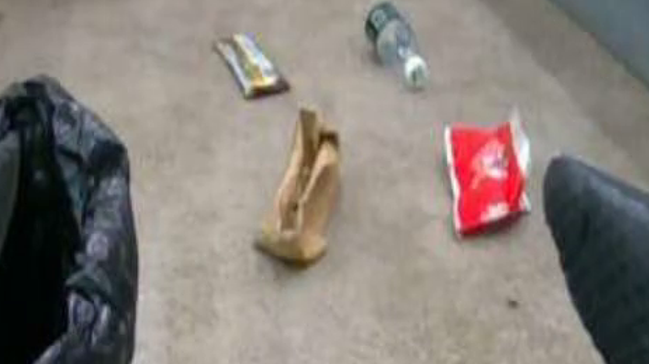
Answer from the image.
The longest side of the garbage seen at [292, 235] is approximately sixteen centimetres.
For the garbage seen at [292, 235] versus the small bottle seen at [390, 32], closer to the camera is the garbage.
